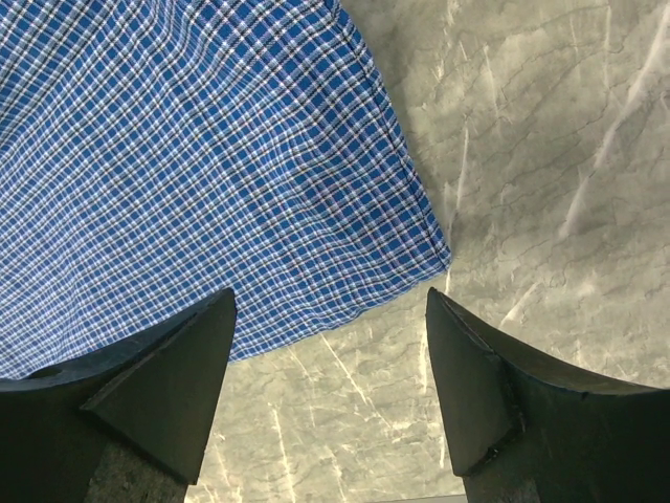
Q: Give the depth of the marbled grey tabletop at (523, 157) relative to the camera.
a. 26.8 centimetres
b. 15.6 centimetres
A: b
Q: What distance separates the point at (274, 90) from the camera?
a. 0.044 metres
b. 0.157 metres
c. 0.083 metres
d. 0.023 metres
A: b
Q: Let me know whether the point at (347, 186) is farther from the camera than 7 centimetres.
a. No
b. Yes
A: b
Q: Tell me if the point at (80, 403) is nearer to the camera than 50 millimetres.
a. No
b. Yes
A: a
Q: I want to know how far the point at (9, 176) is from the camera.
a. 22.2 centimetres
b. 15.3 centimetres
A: a
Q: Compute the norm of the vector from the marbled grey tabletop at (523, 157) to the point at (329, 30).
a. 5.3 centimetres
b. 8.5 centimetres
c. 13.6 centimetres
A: b
